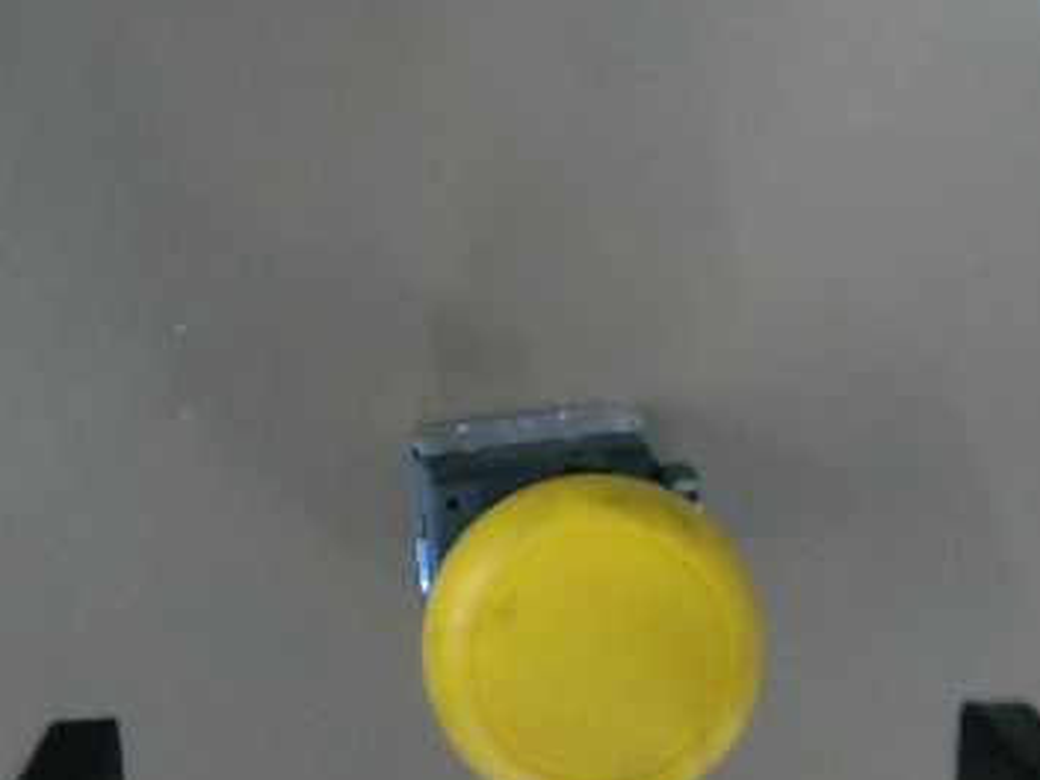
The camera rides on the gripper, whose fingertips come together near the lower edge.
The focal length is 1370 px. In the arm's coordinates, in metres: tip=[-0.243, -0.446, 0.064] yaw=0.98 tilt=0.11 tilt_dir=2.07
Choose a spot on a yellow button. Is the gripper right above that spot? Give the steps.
Yellow button: pixel (589, 624)
Spot straight below the gripper: (529, 749)
Offset right in the image ~ 0.005 m
Offset up in the image ~ 0.017 m
Image right, in the arm's axes = (cos(yaw), sin(yaw)) = (cos(0.98), sin(0.98)) = (0.557, 0.830)
Image up, in the arm's axes = (-sin(yaw), cos(yaw)) = (-0.830, 0.557)
Move = offset right * image right + offset up * image up = 0.005 * (0.557, 0.830) + 0.017 * (-0.830, 0.557) = (-0.011, 0.014) m
Goal = tip + move = (-0.243, -0.446) + (-0.011, 0.014) = (-0.254, -0.432) m
Length of the move = sqrt((-0.011)**2 + 0.014**2) = 0.018 m
Lined up (within 0.02 m)? 0.018 < 0.02, so yes
